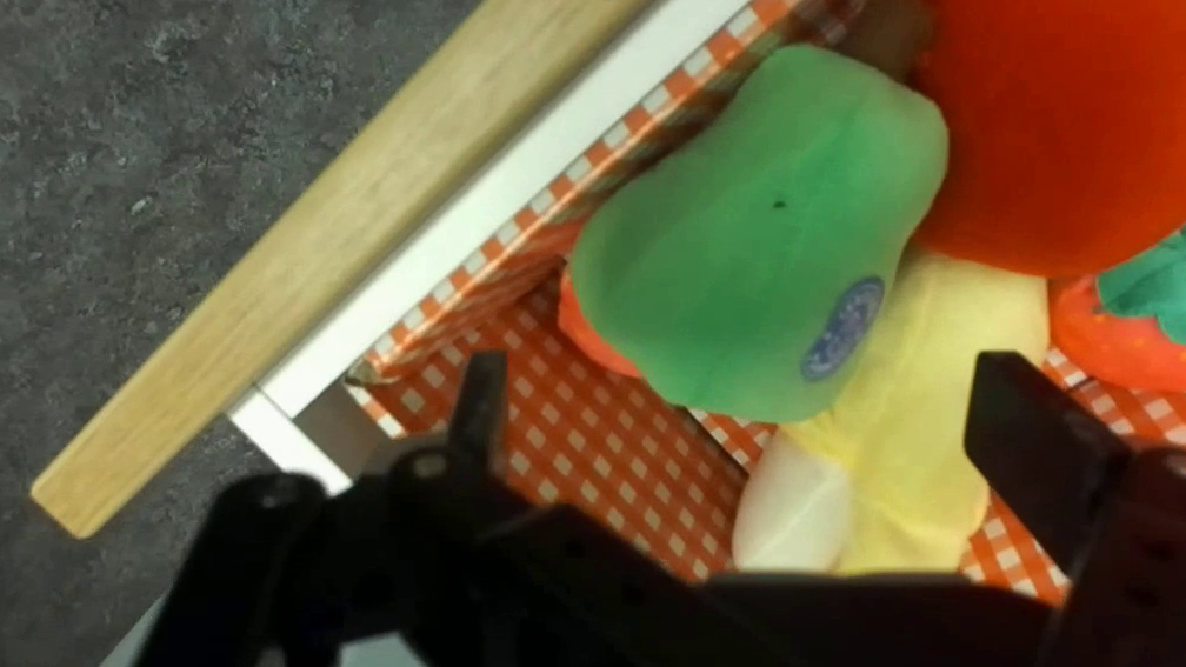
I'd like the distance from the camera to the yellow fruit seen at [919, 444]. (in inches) The depth is 8.8 inches.
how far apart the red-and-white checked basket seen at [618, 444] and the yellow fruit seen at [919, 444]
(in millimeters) Around 84 millimeters, point to point.
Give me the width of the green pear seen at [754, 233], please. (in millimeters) That'd be about 55 millimeters.
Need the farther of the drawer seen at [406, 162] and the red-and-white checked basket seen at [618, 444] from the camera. The red-and-white checked basket is more distant.
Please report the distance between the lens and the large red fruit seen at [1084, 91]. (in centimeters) I'd say 16.9 centimeters.
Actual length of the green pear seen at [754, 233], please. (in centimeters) close to 7.8 centimeters
